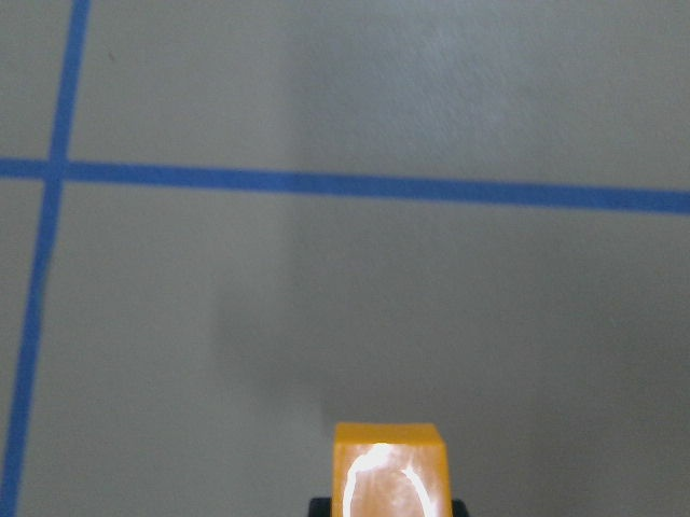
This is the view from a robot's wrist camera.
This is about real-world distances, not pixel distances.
Q1. What's the length of the vector from the spot at (552, 43) to the spot at (122, 392)? Answer in a sentence.
A1. The distance from the spot at (552, 43) to the spot at (122, 392) is 0.243 meters.

Q2. camera to the spot at (306, 207) distance pls
Answer in a sentence.
A2. The spot at (306, 207) appears at a camera distance of 0.220 meters.

Q3. Give me the range from the camera to the spot at (122, 392). Answer in a sentence.
A3. The spot at (122, 392) appears at a camera distance of 0.217 meters.

Q4. Tell me how far into the scene the spot at (31, 486) sits, measured from the camera. Answer in a sentence.
A4. In this image, the depth of the spot at (31, 486) is roughly 0.217 meters.

Q5. Has the spot at (552, 43) got more than 0.096 meters of space between it and the camera? Yes or no?
A5. yes

